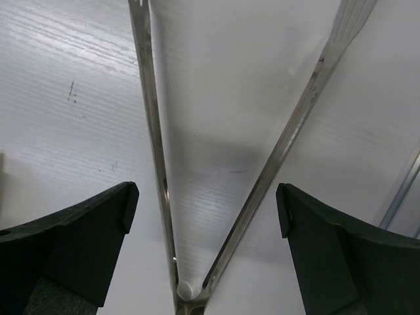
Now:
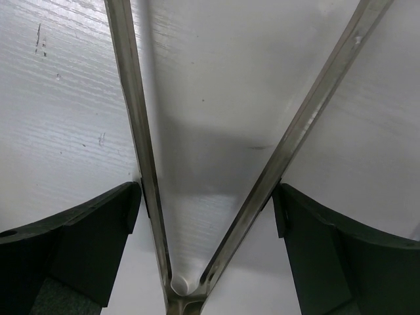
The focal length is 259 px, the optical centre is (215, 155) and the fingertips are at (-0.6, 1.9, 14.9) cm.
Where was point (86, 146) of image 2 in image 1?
[101, 171]
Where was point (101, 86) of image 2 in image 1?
[117, 125]
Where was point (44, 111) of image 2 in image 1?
[69, 144]
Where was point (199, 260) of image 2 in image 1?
[202, 266]
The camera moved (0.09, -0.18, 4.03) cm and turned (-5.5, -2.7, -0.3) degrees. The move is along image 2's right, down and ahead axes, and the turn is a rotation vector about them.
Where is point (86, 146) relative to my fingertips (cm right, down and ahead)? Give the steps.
In image 1: (101, 171)
Lens distortion: small
Corrected for the turn = (101, 171) rotated by (5.5, 2.7, 0.3) degrees = (115, 145)
Shift in x = 115 - 86 = 29 px
Pixels from centre = 115 - 215 = -100 px
Depth = (focal length × move right - pixels from centre × move ahead) / shift = (259 × 0.09 - (-100) × 4.03) / 29 = (23.31 - (-403)) / 29 = 426.31 / 29 = 14.7 cm
Right of the camera = (x - centre x) × depth / focal length = (86 - 215) × 14.7 / 259 = -7.3 cm
Down from the camera = (y - centre y) × depth / focal length = (146 - 155) × 14.7 / 259 = -0.5 cm
Offset = (right, down, depth) - fingertips = (-7.3, -0.5, 14.7) - (-0.6, 1.9, 14.9) = (-6.7, -2.4, -0.2) cm
If I closed now, would that point be between the fingertips? no
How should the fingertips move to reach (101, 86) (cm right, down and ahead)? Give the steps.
In image 1: (117, 125)
Lens distortion: small
Corrected for the turn = (117, 125) rotated by (5.5, 2.7, 0.3) degrees = (130, 100)
Shift in x = 130 - 101 = 29 px
Pixels from centre = 130 - 215 = -85 px
Depth = (focal length × move right - pixels from centre × move ahead) / shift = (259 × 0.09 - (-85) × 4.03) / 29 = (23.31 - (-342.55)) / 29 = 365.86 / 29 = 12.6 cm
Right of the camera = (x - centre x) × depth / focal length = (101 - 215) × 12.6 / 259 = -5.5 cm
Down from the camera = (y - centre y) × depth / focal length = (86 - 155) × 12.6 / 259 = -3.4 cm
Offset = (right, down, depth) - fingertips = (-5.5, -3.4, 12.6) - (-0.6, 1.9, 14.9) = (-4.9, -5.3, -2.3) cm
If I closed now, would that point be between the fingertips? no
